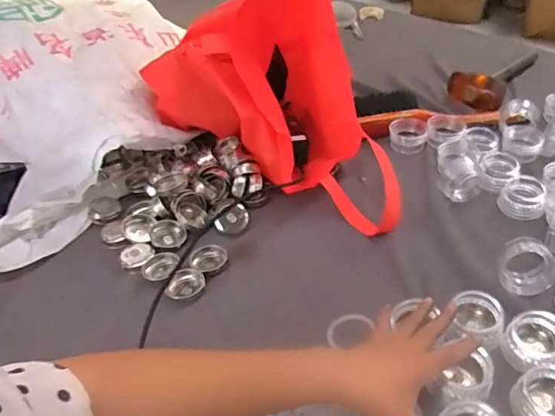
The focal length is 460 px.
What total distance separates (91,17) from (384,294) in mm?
727

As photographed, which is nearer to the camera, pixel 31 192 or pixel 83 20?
pixel 31 192

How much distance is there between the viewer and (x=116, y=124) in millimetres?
681

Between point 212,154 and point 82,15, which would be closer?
point 212,154

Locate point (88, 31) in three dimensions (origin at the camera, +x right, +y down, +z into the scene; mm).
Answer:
(-304, -291, 864)

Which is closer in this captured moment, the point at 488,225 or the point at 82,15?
the point at 488,225

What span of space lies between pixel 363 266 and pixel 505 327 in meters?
0.18

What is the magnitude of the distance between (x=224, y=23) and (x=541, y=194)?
0.53m

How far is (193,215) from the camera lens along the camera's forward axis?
2.249 feet

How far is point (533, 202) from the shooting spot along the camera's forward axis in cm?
60.7

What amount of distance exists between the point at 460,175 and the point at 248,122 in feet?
1.06

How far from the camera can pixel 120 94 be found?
0.74 m

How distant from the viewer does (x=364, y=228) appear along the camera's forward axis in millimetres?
617

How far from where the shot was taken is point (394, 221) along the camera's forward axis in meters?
0.60

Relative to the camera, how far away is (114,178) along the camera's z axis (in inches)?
29.82

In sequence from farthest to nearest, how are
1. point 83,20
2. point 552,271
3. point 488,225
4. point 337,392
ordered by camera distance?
1. point 83,20
2. point 488,225
3. point 552,271
4. point 337,392

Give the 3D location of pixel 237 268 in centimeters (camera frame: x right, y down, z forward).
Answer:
(-4.5, 7.9, 60.3)

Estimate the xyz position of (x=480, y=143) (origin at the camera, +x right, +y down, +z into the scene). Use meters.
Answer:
(0.334, -0.105, 0.725)

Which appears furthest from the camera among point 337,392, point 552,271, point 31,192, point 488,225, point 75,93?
point 75,93

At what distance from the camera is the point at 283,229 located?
2.154ft

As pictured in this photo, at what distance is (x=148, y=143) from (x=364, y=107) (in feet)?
1.24

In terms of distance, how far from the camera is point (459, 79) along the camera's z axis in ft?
2.85

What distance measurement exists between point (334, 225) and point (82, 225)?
1.145 ft
